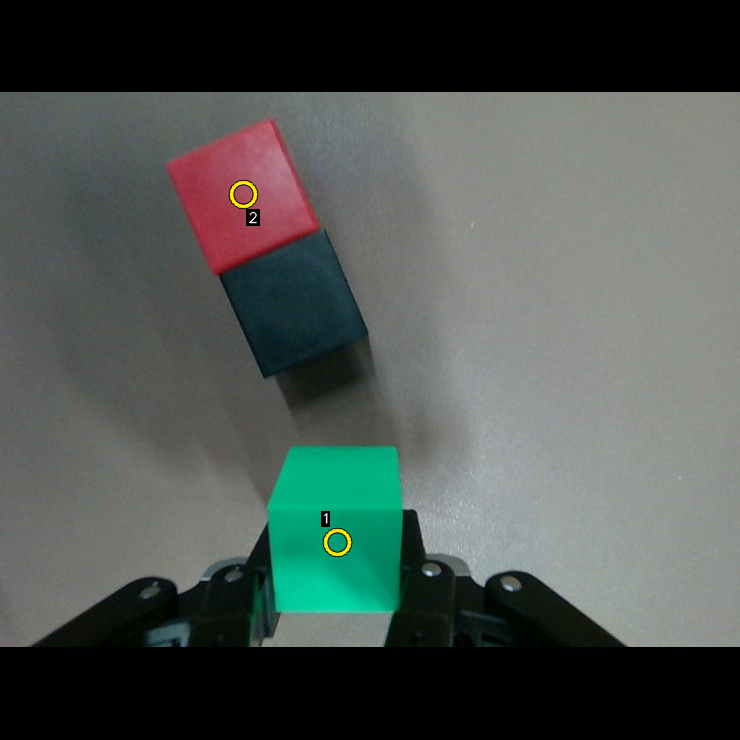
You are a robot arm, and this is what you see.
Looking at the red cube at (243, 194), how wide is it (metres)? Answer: ~0.032 meters
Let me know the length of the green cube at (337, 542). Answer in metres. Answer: ~0.047 meters
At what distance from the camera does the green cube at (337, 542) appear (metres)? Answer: ~0.112 meters
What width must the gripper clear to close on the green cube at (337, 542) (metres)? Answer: ~0.033 meters
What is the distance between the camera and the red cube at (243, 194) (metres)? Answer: ~0.119 meters
